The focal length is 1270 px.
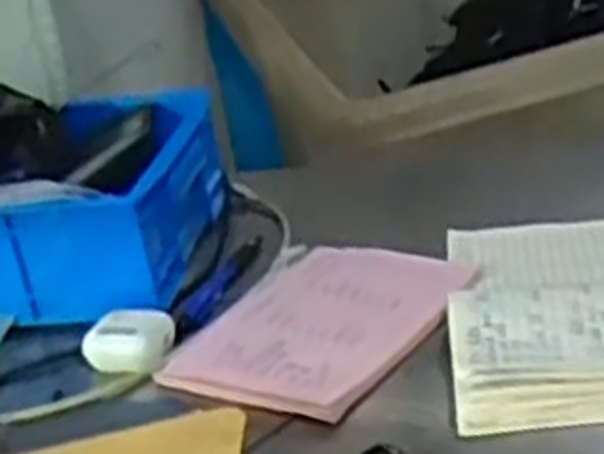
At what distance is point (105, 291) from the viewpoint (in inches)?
32.50

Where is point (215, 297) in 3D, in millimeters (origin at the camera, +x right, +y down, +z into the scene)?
(-56, 46, 839)

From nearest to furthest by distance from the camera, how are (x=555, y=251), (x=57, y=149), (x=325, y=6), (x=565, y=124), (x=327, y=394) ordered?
(x=327, y=394), (x=555, y=251), (x=57, y=149), (x=565, y=124), (x=325, y=6)

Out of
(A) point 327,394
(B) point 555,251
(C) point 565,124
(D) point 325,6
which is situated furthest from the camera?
(D) point 325,6

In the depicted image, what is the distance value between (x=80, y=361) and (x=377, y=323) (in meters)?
0.186

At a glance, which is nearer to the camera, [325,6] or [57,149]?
[57,149]

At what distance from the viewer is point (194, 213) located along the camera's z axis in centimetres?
89.8

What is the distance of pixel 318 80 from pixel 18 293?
1.459ft

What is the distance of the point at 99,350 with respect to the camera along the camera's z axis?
768mm

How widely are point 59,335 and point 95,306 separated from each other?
1.19 inches

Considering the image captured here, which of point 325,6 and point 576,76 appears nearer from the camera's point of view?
point 576,76

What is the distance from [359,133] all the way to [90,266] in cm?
39.3

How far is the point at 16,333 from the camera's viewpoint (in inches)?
32.94

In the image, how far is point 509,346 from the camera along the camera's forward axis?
698mm

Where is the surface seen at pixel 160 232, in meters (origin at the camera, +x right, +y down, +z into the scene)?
(-0.092, 0.004, 0.846)

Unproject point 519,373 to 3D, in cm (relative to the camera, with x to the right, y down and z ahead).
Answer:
(11.7, 7.9, 67.7)

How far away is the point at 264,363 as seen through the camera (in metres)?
0.726

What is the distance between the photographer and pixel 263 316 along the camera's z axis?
0.769 m

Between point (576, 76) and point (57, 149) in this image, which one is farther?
point (576, 76)

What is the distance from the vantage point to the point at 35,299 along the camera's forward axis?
82.7 centimetres

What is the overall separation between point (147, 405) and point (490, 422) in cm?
21.0

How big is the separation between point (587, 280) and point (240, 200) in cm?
30.6

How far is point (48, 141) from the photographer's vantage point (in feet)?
2.986
